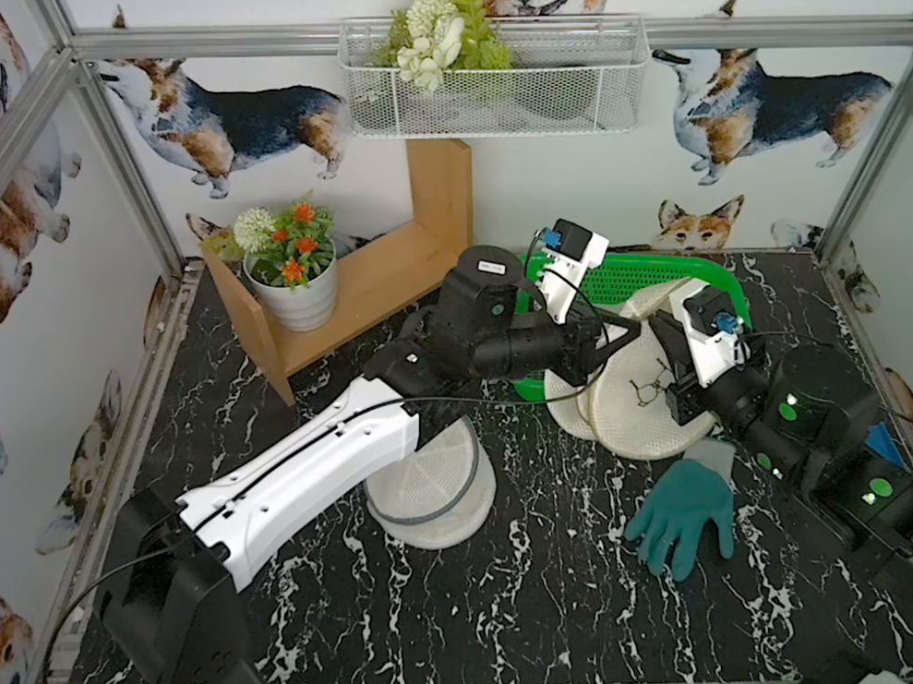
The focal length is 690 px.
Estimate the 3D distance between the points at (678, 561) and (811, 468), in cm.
40.2
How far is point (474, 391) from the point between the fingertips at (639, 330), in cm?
20.7
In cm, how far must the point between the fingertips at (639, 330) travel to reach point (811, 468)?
22.3
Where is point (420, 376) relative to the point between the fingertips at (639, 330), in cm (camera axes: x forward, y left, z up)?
-13.4, 21.2, -3.6
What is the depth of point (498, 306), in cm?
57.6
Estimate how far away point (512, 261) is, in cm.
59.0
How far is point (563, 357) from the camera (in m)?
0.648
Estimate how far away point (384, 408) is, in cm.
53.9
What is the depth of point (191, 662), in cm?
43.6
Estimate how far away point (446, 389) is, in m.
0.563
